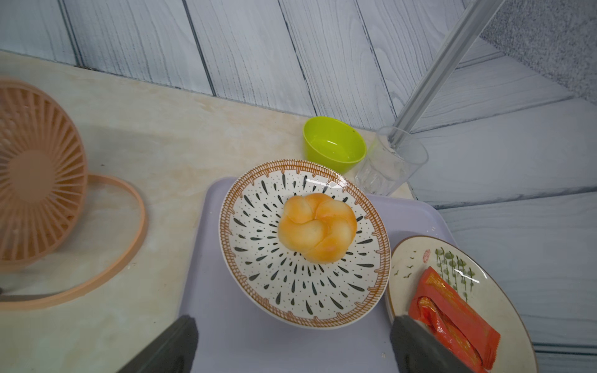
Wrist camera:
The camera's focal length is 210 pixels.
What's the spacing between the jaw tips and the plate at pixel (313, 296)?
Answer: The gap is 135 mm.
Please say distance from gripper finger tip until the green bowl at pixel (334, 144).
Answer: Roughly 344 mm.
Determine the vertical component, in the gripper camera image, of the tray at pixel (245, 341)'s offset from the gripper's pointing line.
Answer: I'd say 107 mm down.
